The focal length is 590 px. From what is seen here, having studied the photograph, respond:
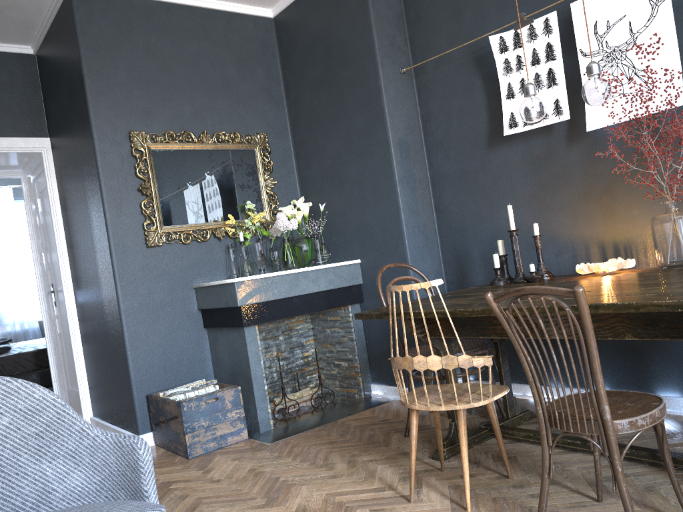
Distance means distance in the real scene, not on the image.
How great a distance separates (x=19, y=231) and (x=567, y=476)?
885 centimetres

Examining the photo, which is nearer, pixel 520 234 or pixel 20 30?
pixel 520 234

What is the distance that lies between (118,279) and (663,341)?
312cm

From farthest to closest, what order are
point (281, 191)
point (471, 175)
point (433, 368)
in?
point (281, 191)
point (471, 175)
point (433, 368)

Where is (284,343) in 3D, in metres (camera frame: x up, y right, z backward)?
(-0.58, -0.42, -4.39)

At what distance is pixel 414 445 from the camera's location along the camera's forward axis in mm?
2327

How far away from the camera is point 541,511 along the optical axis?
1.86 m

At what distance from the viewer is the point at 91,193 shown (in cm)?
392

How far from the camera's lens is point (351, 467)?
110 inches

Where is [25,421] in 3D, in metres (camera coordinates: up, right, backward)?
(-0.43, -0.88, -1.64)

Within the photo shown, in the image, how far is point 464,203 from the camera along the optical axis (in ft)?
12.3

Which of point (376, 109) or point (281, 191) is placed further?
point (281, 191)

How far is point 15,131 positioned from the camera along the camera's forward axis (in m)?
4.50

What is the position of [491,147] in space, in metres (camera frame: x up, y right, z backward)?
(0.71, 0.89, -3.53)

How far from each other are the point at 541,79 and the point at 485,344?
1.42 meters

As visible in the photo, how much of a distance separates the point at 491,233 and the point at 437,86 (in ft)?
3.35

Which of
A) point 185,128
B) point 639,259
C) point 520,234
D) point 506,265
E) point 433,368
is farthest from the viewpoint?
point 185,128

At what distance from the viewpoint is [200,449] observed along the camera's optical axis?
336 cm

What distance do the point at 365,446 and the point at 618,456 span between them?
1.62 meters

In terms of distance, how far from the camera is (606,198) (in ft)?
9.89

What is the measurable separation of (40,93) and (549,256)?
3.98 meters

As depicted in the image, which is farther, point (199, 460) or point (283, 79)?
point (283, 79)

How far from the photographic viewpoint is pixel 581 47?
2.92m
